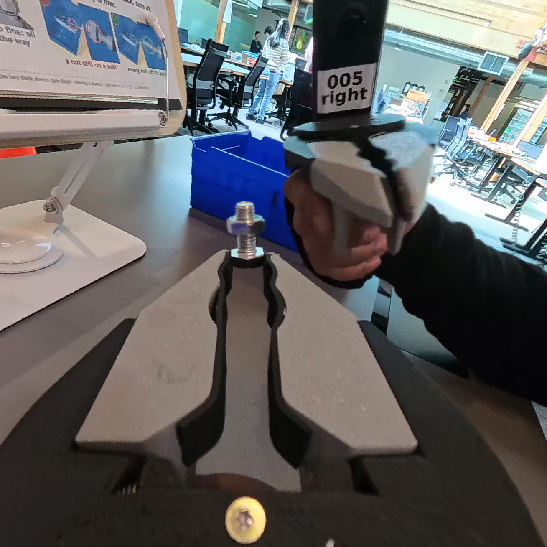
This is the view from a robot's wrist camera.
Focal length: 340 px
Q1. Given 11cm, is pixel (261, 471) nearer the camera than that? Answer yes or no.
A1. No

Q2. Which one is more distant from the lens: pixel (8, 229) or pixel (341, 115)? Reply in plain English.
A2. Pixel (8, 229).

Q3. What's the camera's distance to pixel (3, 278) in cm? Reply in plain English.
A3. Depth: 28.4cm.

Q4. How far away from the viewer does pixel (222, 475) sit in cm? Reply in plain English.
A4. About 20.8cm from the camera.

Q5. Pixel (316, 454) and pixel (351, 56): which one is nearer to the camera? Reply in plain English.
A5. That would be pixel (316, 454).

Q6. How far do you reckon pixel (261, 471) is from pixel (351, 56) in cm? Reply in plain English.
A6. Approximately 28.1cm.

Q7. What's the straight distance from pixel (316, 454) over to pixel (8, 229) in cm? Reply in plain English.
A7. Straight line: 39.5cm.

